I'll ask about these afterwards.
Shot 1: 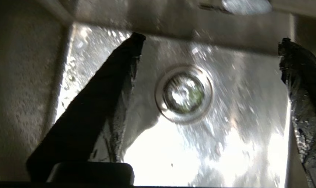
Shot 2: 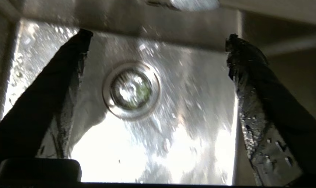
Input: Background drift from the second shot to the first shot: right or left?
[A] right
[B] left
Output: [A] right
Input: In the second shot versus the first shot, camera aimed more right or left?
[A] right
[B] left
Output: [A] right
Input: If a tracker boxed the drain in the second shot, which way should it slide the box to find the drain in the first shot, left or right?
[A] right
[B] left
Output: [A] right
